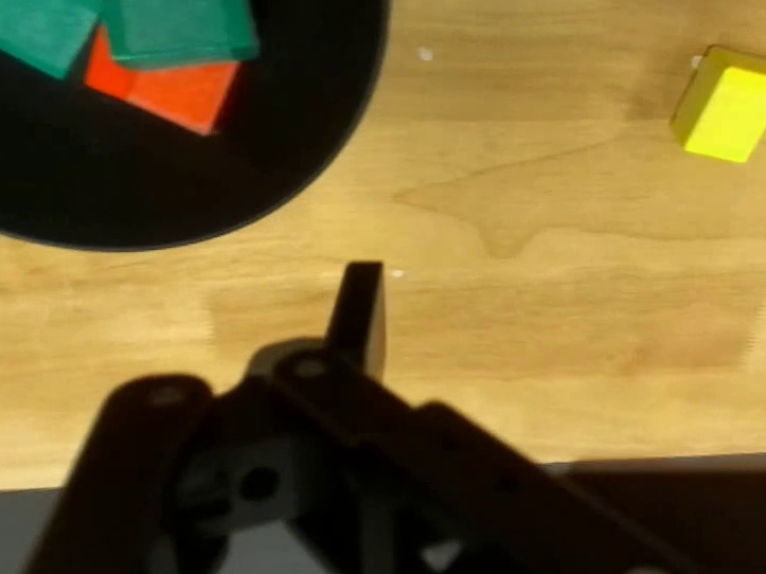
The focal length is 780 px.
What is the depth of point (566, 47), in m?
0.293
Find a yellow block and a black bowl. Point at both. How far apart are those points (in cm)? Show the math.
Yellow block: at (738, 87), depth ≈ 28.8 cm
Black bowl: at (28, 154), depth ≈ 26.0 cm
Offset across the image ≈ 24.9 cm
Depth offset = 28.8 − 26.0 = 2.8 cm
Total distance = √(offset across the image² + depth offset²) = √(24.9² + 2.8²) = 25.1 cm
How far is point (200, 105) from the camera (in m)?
0.239
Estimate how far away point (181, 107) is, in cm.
23.9
